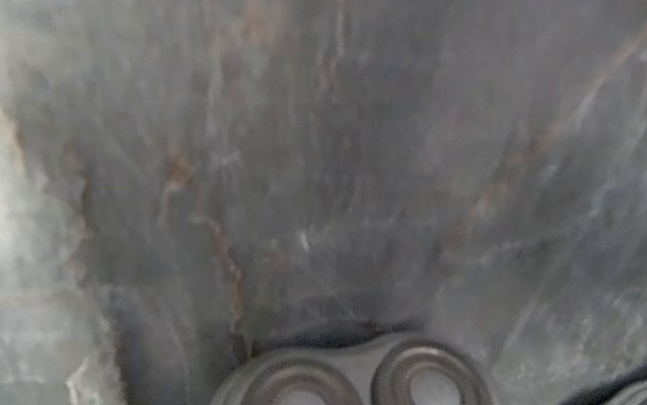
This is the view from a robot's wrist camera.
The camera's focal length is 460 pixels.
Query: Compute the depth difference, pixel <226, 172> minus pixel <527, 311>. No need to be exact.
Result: -4 cm
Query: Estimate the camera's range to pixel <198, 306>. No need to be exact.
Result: 8 cm
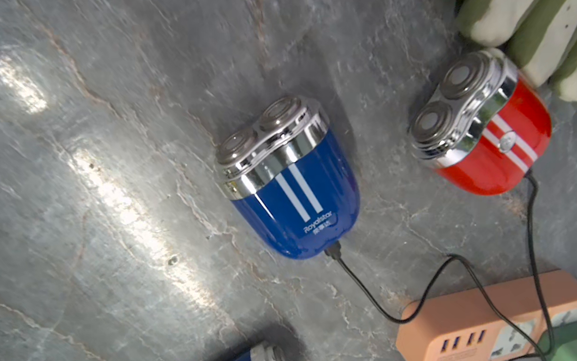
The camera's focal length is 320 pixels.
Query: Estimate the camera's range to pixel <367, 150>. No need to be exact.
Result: 18 cm
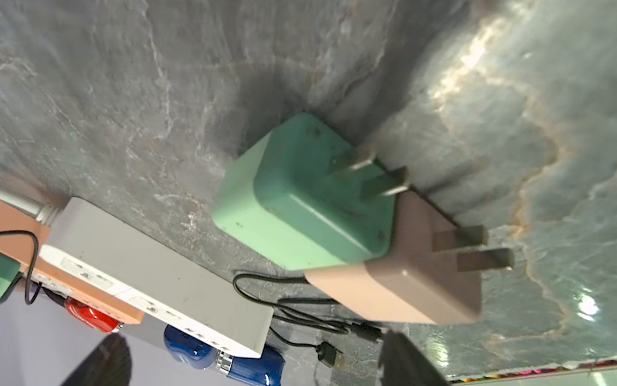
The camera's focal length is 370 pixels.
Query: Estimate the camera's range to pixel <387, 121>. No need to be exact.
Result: 11 cm
